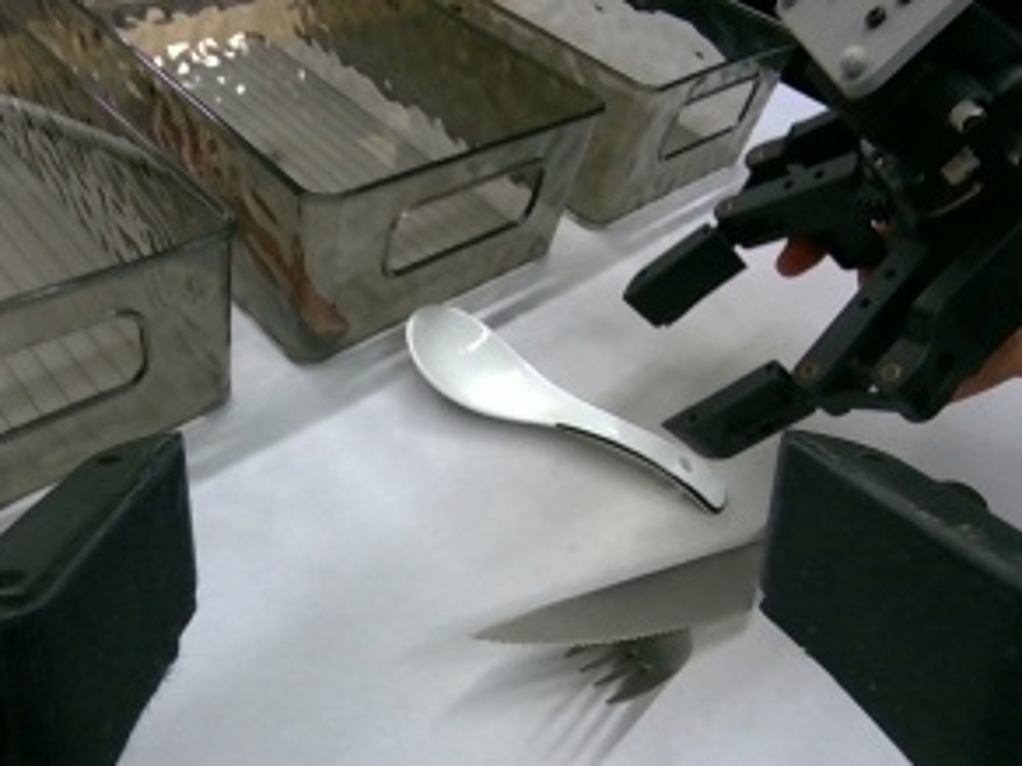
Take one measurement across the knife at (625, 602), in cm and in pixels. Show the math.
Real size ≈ 1.6 cm
Endpoints: (619, 584), (637, 637)
Apparent size = √((637 - 619)² + (637 - 584)²) = 56 px
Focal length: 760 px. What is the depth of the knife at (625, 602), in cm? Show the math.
Depth = focal length · real size / apparent size = 760 · 1.6 / 56 = 21.7 cm
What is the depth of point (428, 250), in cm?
35.3
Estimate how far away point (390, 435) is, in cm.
28.0
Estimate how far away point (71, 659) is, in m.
0.068
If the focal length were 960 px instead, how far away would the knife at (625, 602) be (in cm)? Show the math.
Depth = focal length · real size / apparent size = 960 · 1.6 / 56 = 27.4 cm
